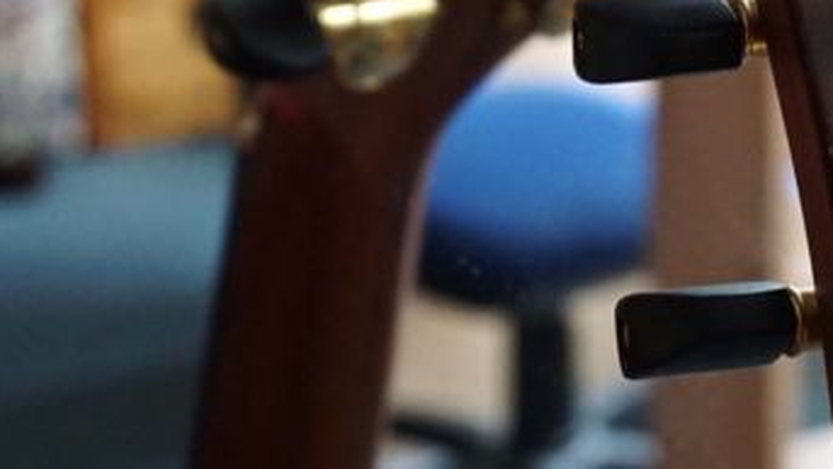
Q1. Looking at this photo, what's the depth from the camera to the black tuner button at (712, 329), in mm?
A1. 316

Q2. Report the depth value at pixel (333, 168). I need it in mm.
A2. 449

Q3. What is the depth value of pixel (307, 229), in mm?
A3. 455

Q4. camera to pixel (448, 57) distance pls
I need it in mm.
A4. 435

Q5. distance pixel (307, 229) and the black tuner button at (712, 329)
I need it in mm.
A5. 151

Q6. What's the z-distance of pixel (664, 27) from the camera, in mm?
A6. 317

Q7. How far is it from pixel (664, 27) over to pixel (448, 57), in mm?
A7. 123

